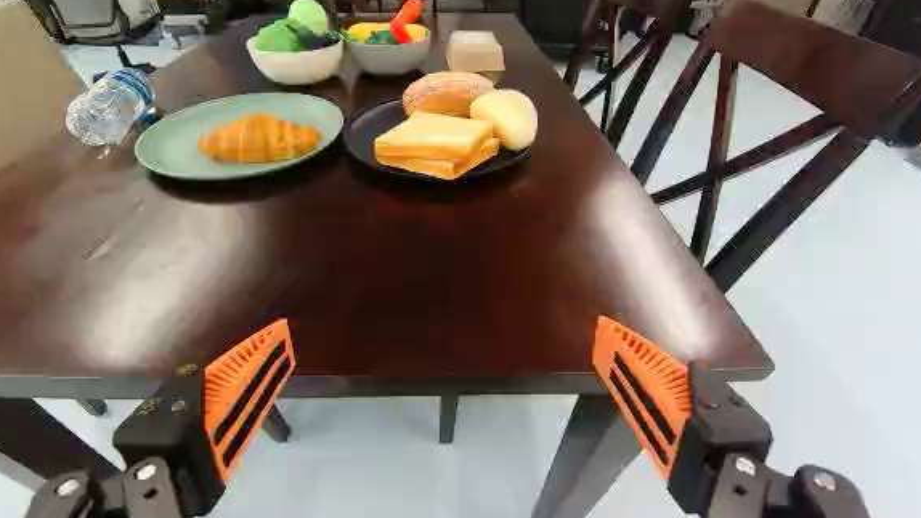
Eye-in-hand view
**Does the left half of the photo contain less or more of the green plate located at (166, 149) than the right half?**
more

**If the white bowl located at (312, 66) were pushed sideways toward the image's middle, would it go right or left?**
right

